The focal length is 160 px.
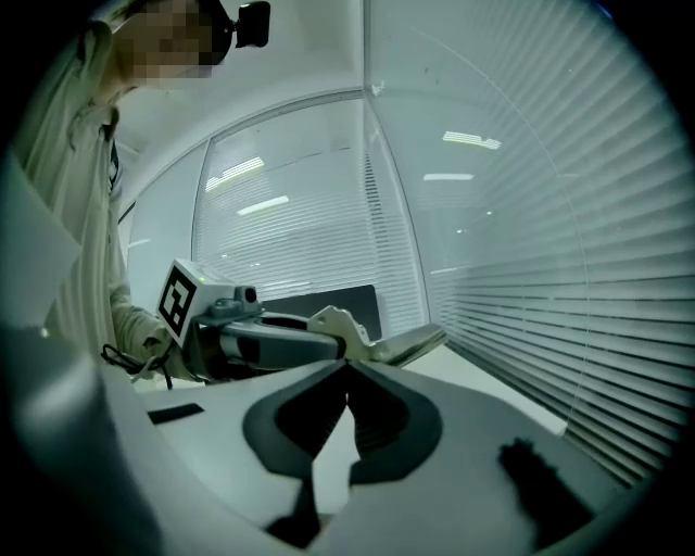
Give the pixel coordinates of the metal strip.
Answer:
(412,345)

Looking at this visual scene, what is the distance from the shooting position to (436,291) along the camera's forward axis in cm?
61.5

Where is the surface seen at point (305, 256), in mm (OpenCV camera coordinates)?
(-199, -90, 745)

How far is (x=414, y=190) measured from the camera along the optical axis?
62.5 centimetres

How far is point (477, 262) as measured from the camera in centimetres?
36.4

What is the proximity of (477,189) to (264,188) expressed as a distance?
963mm

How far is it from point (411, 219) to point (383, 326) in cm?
49.3

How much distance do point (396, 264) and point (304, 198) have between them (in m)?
0.558

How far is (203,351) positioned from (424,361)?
19.87 inches

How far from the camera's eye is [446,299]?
545 mm

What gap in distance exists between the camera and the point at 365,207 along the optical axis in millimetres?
741

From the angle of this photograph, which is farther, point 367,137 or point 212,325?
point 367,137

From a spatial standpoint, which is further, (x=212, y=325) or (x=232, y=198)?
(x=232, y=198)

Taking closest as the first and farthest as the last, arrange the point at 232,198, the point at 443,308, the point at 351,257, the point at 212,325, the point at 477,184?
1. the point at 212,325
2. the point at 477,184
3. the point at 443,308
4. the point at 351,257
5. the point at 232,198

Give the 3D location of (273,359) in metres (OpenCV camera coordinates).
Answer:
(-0.060, 0.067, 0.117)

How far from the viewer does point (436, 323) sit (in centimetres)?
62.9

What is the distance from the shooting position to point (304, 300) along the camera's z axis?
68.3 centimetres

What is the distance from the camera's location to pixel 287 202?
0.776m
